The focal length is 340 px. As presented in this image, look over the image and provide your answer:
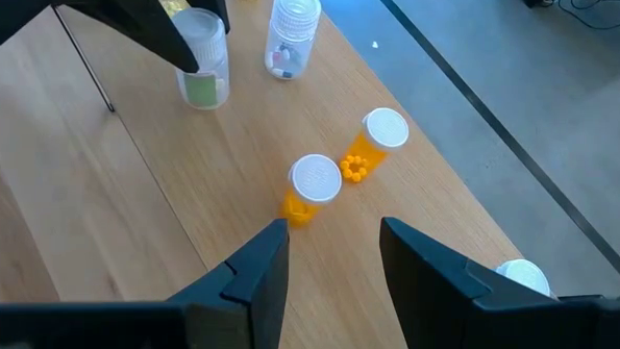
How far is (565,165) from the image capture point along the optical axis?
1692 millimetres

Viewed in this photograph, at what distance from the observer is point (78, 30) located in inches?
9.58

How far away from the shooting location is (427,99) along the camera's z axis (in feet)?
5.40

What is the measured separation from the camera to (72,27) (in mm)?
243

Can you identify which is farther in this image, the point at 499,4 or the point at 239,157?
the point at 499,4

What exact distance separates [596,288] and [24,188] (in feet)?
6.36

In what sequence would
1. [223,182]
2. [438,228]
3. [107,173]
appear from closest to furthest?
[223,182] < [438,228] < [107,173]

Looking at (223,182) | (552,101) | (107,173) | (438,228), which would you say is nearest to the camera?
(223,182)

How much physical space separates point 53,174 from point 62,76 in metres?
0.12

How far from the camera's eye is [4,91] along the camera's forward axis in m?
0.36

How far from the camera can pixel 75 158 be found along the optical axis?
348 millimetres

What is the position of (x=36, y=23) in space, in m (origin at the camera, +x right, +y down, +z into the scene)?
(-0.327, -0.181, 0.397)

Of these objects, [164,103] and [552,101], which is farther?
[552,101]

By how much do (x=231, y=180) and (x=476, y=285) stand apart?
0.605 ft

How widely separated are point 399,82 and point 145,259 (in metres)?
1.54

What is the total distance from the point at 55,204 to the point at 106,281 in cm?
9.4

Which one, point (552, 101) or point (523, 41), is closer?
point (552, 101)

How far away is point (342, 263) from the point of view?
222mm

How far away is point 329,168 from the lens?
176 mm

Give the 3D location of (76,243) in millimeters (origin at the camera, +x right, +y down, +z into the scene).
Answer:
(-223, 66, 318)

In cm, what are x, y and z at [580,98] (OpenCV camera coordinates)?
(155.1, -43.5, 192.1)

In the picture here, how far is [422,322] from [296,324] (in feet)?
0.46

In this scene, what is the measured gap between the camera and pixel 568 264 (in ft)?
4.79
